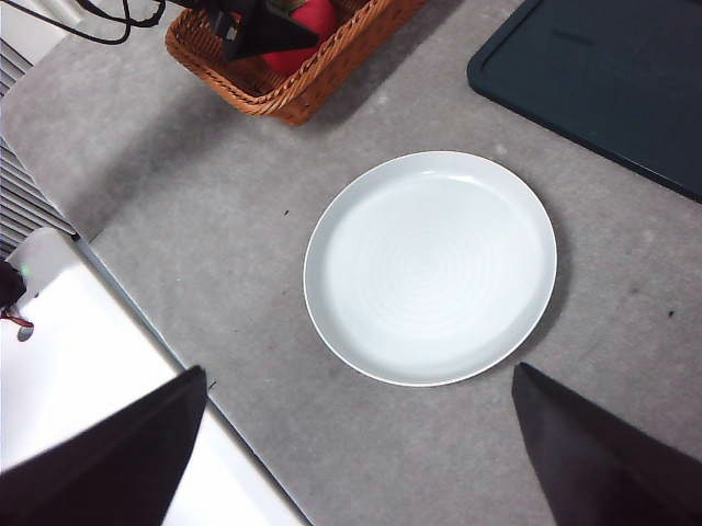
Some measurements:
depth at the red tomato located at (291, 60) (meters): 0.47
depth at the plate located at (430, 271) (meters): 0.37
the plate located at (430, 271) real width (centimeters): 18
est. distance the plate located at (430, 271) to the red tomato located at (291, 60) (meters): 0.25
